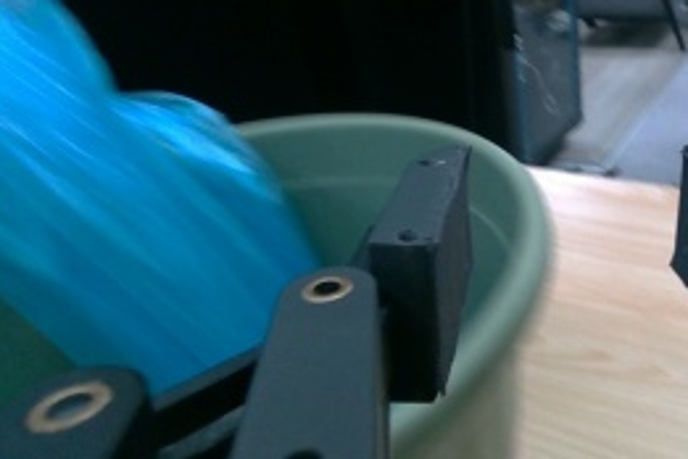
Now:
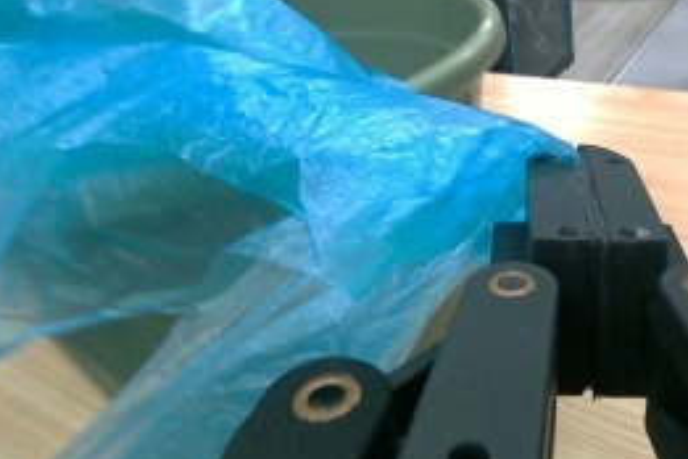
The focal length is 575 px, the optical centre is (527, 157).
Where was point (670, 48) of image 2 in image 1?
[680, 108]
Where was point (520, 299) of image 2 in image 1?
on the gripper
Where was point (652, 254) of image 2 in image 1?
on the gripper
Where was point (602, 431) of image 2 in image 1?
out of view
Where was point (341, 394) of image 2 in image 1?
on the gripper
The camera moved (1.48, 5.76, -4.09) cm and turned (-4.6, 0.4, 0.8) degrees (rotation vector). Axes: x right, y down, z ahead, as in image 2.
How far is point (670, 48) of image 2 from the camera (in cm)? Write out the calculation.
Same point in image 1: (680, 108)
Lens distortion: small
With the camera's turn undone = (680, 108) rotated by (4.6, -0.4, -0.8) degrees = (676, 59)
Shift in y = 59 − 48 = 11 px
Pixels from centre = 59 − 157 = -98 px
Depth = (focal length × move down − pixels from centre × move ahead) / shift = (575 × 5.76 − (-98) × (-4.09)) / 11 = (3312 − 400.82) / 11 = 2911.18 / 11 = 264.7 cm
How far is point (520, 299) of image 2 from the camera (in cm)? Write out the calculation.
Same point in image 1: it moves with the camera, so can't triangulate
Estimated depth ≈ 7.6 cm
